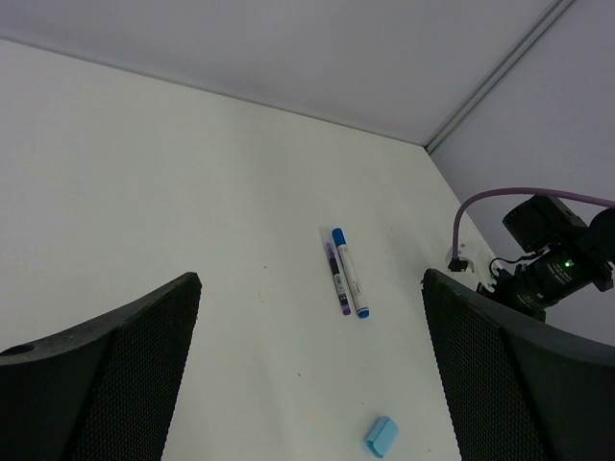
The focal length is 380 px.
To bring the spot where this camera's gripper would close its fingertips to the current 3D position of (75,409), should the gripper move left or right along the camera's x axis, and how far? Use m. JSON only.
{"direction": "left", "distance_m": 0.045}

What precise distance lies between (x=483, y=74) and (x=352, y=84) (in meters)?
0.342

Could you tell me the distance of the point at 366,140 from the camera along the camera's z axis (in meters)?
0.840

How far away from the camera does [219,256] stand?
17.75 inches

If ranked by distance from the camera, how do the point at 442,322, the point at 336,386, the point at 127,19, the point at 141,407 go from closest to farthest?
the point at 141,407 < the point at 442,322 < the point at 336,386 < the point at 127,19

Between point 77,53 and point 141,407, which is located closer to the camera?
point 141,407

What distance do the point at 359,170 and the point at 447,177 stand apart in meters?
0.362

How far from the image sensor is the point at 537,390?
7.2 centimetres

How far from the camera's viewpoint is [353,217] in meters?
0.634

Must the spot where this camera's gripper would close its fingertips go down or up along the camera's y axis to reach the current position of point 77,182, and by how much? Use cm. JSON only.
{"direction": "up", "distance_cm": 7.3}

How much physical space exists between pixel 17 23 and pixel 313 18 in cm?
43.1

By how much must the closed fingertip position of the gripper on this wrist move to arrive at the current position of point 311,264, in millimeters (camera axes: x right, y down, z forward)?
(0, 26, 371)

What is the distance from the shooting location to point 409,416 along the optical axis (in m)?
0.447

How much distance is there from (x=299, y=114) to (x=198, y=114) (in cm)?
22.8

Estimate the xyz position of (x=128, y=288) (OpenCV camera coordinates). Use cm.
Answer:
(-18.4, 5.7, 37.3)

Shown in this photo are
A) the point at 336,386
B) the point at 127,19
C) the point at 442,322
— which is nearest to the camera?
the point at 442,322

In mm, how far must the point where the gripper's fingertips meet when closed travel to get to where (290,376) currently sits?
288

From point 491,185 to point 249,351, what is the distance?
2.411 ft

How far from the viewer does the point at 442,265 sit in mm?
684

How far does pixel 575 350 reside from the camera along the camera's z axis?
0.072 m

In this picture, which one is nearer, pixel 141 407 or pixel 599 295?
pixel 141 407

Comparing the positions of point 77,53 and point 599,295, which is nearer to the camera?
point 77,53

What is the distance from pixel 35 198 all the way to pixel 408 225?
1.869 ft

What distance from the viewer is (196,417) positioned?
33.3 centimetres

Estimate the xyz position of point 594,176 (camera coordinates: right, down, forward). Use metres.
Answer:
(0.544, -0.108, 0.719)

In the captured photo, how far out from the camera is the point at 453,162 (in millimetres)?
980

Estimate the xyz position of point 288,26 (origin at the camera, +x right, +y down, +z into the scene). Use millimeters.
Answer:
(-41, -349, 635)
